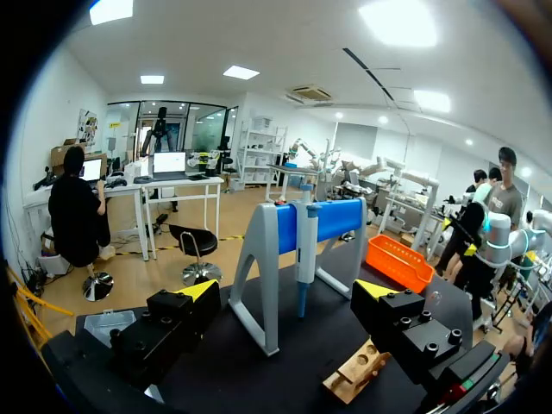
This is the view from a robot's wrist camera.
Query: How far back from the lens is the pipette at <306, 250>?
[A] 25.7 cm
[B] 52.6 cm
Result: A
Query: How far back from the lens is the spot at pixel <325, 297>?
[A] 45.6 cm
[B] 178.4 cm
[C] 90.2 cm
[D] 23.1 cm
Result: A
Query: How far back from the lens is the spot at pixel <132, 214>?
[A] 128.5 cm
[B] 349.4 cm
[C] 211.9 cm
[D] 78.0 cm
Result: C
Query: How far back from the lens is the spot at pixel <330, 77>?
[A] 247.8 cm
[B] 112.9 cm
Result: A
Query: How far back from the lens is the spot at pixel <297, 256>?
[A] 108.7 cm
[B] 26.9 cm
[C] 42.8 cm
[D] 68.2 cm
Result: B
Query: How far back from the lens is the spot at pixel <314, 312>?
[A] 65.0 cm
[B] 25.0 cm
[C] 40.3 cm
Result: C
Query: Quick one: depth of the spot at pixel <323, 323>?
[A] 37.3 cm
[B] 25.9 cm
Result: A
